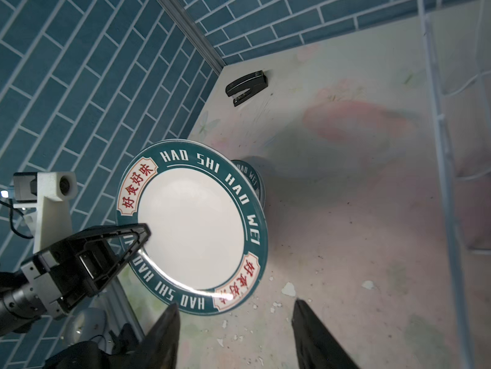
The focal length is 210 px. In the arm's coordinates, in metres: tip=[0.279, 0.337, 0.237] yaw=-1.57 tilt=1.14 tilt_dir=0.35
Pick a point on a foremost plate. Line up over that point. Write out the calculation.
Foremost plate: pixel (199, 264)
Going straight down, the gripper lands at: (345, 323)
Error right in the image ≈ -0.101 m
Error up in the image ≈ 0.052 m
Image right, in the arm's axes = (cos(yaw), sin(yaw)) = (cos(-1.57), sin(-1.57)) = (0.001, -1.000)
Image up, in the arm's axes = (-sin(yaw), cos(yaw)) = (1.000, 0.001)
Move = error right * image right + error up * image up = -0.101 * (0.001, -1.000) + 0.052 * (1.000, 0.001) = (0.052, 0.101) m
Target = tip + move = (0.279, 0.337) + (0.052, 0.101) = (0.331, 0.438) m
Distance to move = sqrt(0.052^2 + 0.101^2) = 0.114 m
Lined up before the move (within 0.02 m)? 0.114 >= 0.02, so no
